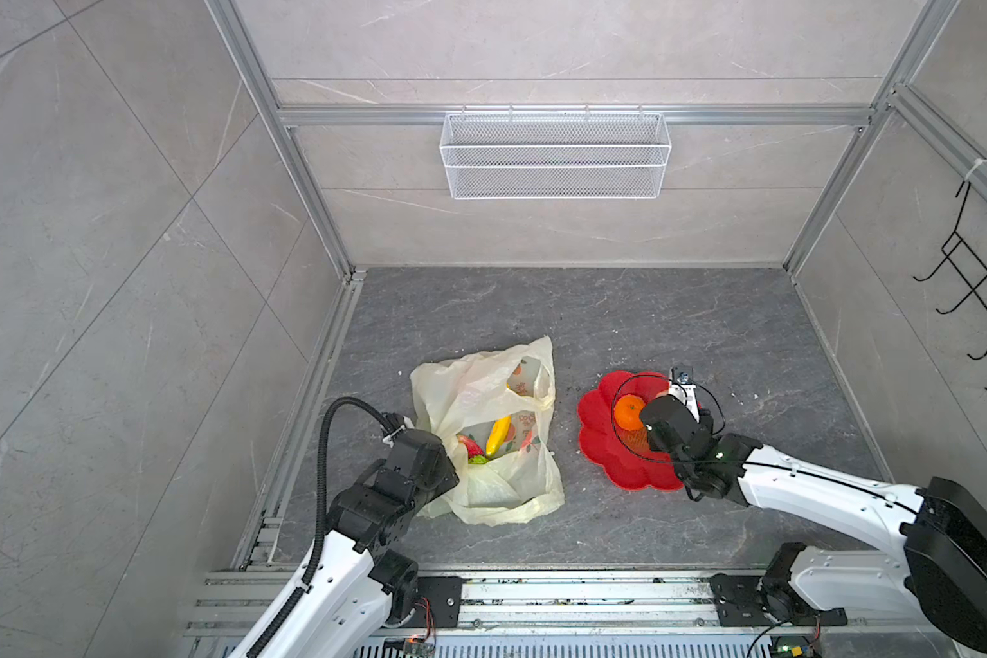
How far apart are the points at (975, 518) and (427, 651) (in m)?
0.71
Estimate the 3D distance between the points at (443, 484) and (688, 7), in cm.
88.0
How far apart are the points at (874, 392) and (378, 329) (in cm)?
110.8
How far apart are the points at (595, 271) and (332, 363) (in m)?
0.67
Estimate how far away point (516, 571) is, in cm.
79.8
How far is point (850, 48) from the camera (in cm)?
85.7
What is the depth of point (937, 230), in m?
0.82
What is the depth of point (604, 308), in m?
1.15
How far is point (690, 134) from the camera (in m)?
0.99
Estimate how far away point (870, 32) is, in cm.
83.3
